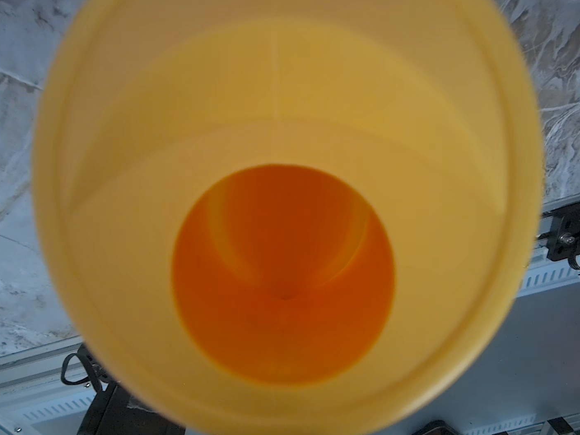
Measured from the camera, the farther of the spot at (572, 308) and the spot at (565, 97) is the spot at (572, 308).
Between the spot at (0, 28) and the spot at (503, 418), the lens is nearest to the spot at (0, 28).
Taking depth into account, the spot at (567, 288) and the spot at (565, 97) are 27.0 centimetres apart.
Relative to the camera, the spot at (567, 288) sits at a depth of 40.8 centimetres.
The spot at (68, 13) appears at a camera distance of 21.0 centimetres.
